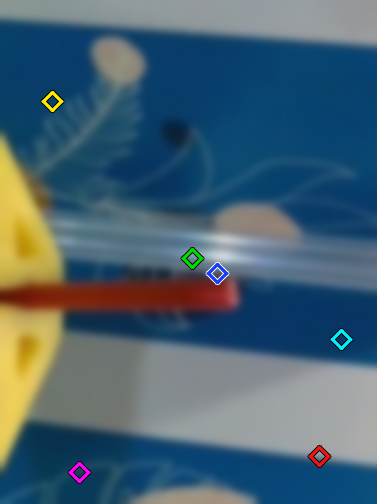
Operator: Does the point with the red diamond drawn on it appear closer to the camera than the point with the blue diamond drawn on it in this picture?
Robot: Yes
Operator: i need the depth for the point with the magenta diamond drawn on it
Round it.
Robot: 65 centimeters
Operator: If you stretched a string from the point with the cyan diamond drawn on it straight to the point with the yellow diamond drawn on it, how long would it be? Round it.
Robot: 39 centimeters
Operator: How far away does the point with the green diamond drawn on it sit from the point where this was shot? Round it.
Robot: 79 centimeters
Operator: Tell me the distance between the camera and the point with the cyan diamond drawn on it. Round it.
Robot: 72 centimeters
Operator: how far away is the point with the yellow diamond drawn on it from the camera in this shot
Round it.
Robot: 68 centimeters
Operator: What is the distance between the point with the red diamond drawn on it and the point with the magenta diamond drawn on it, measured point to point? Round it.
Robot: 24 centimeters
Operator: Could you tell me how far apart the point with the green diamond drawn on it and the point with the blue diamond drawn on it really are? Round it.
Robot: 4 centimeters
